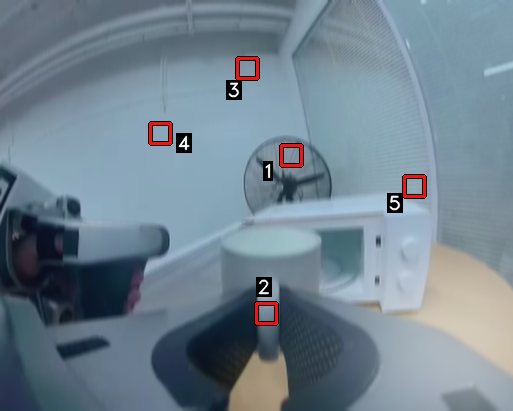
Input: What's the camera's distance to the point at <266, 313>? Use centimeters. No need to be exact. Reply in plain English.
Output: The point at <266, 313> appears at a camera distance of 10 centimeters.
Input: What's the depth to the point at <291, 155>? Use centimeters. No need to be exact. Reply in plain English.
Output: Measured from the camera, the point at <291, 155> is 134 centimeters away.
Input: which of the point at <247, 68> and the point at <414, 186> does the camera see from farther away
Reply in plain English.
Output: Of the point at <247, 68> and the point at <414, 186>, the one sitting further away is the point at <247, 68>.
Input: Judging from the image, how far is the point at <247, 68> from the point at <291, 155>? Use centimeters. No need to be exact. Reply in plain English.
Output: The direct distance between the point at <247, 68> and the point at <291, 155> works out to 125 centimeters.
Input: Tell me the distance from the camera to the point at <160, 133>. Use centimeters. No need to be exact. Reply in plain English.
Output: The image puts the point at <160, 133> at a depth of 157 centimeters.
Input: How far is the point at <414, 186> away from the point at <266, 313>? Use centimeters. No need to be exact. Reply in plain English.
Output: Taking depth into account, the point at <414, 186> and the point at <266, 313> are 98 centimeters apart.
